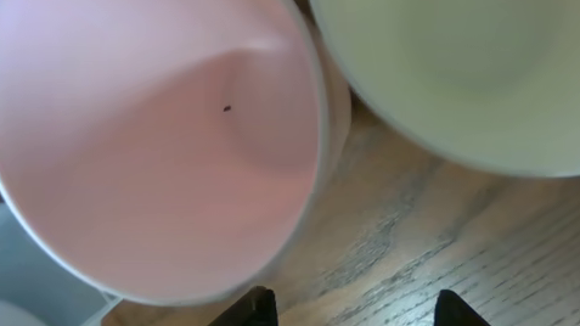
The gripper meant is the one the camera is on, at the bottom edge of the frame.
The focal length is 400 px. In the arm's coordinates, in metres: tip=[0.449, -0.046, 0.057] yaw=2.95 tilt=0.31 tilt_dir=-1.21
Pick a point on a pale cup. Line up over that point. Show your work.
Pale cup: pixel (524, 58)
Going straight down, the gripper lands at: (378, 236)
Offset right in the image: about 0.051 m
Offset up in the image: about 0.068 m
Image right, in the arm's axes = (cos(yaw), sin(yaw)) = (cos(2.95), sin(2.95)) = (-0.982, 0.190)
Image up, in the arm's axes = (-sin(yaw), cos(yaw)) = (-0.190, -0.982)
Move = offset right * image right + offset up * image up = 0.051 * (-0.982, 0.190) + 0.068 * (-0.190, -0.982) = (-0.063, -0.057) m
New position = tip + move = (0.449, -0.046) + (-0.063, -0.057) = (0.386, -0.103) m
Distance to move = sqrt((-0.063)^2 + (-0.057)^2) = 0.085 m
Already lined up (within 0.02 m)? 0.085 >= 0.02, so no
